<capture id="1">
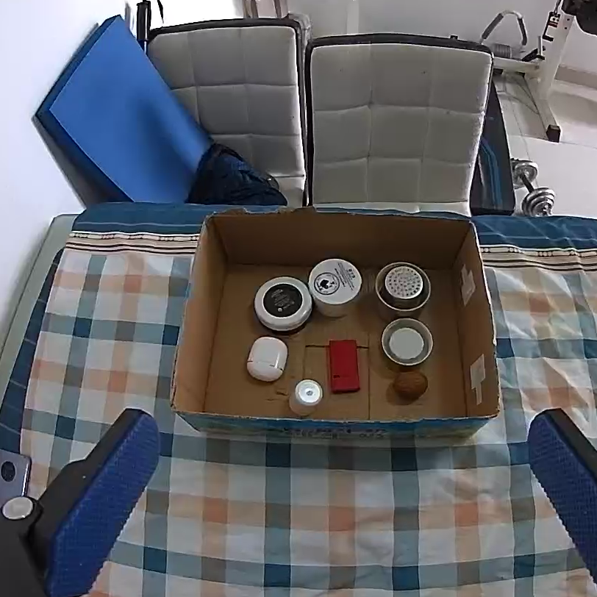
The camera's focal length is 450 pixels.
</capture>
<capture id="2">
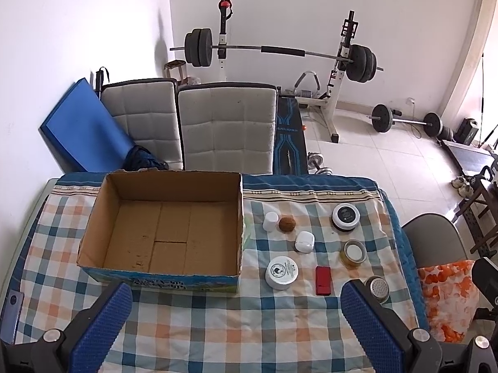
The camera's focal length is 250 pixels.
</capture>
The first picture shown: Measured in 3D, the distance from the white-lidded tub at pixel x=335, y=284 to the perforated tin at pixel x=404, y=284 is 8.9 centimetres.
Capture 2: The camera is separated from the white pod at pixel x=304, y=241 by 59.0 centimetres.
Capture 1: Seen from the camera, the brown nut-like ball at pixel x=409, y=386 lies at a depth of 52.3 centimetres.
